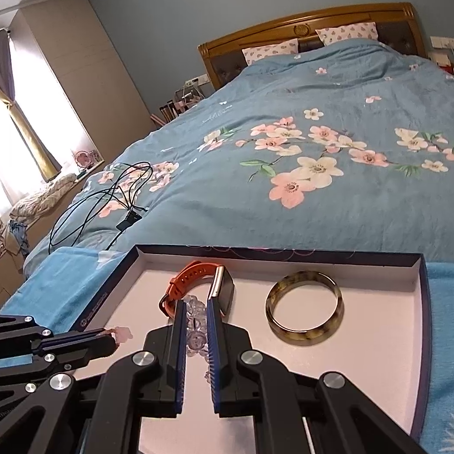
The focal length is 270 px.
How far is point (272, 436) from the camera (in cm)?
4.8
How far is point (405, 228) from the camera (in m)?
0.274
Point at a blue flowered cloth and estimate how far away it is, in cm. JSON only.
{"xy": [346, 145], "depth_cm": 49.0}
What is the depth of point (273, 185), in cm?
43.8
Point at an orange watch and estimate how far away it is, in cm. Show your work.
Location: (182, 283)
Edges: (161, 310), (206, 262)
Size in the image = √((206 − 161)² + (310 − 262)²) = 66 px
Real size ≈ 6.3 cm
Depth = focal length × real size / size in the image = 270 × 6.3 / 66 = 25.8 cm
